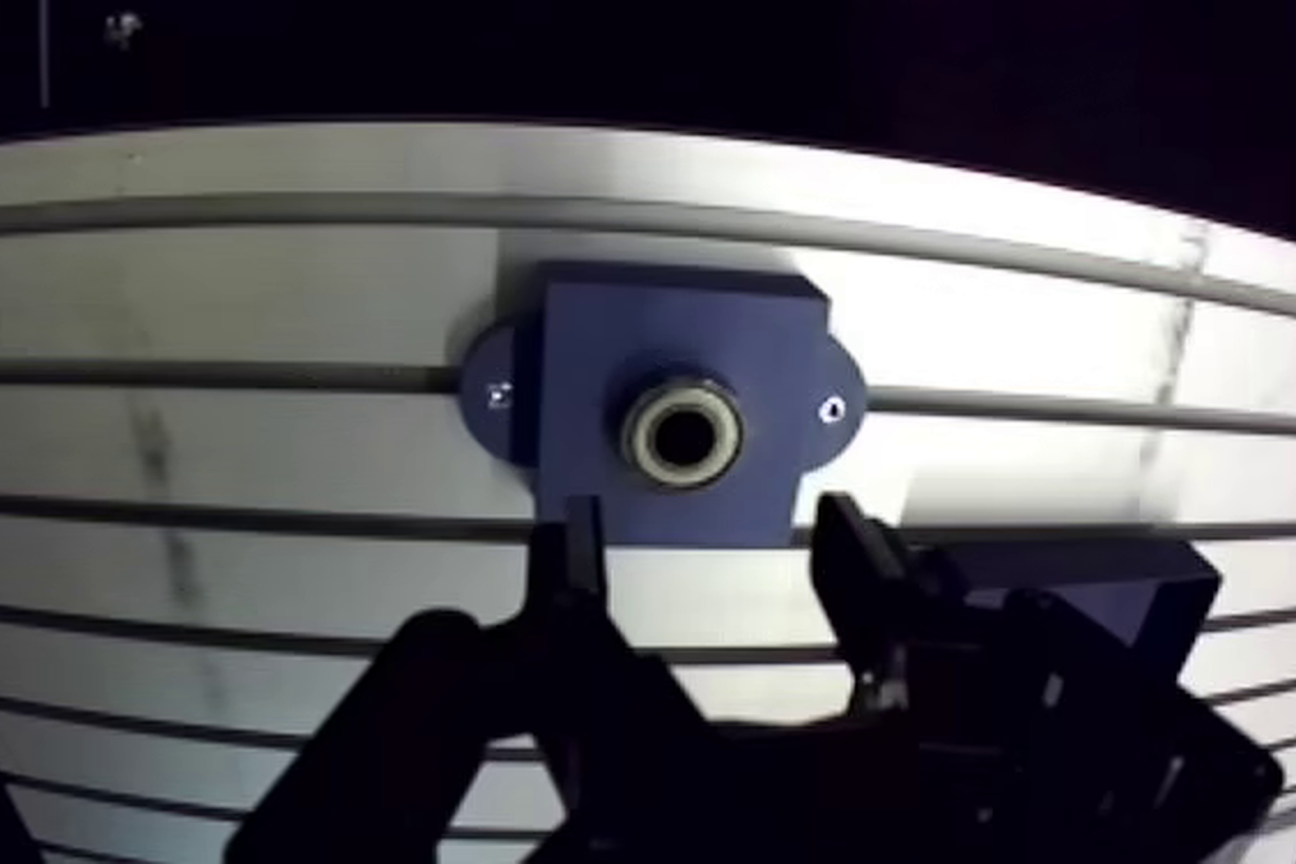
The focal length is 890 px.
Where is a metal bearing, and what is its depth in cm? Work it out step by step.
Location: (681, 430)
Edges: (623, 433), (743, 433)
Size in pixels = 743 - 623 = 120 px
Actual size ≈ 3.2 cm
Distance from the camera = focal length × actual size / size in pixels = 890 × 3.2 / 120 = 23.7 cm
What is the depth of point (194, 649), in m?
0.295
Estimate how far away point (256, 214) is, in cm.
23.7
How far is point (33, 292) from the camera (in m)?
0.236
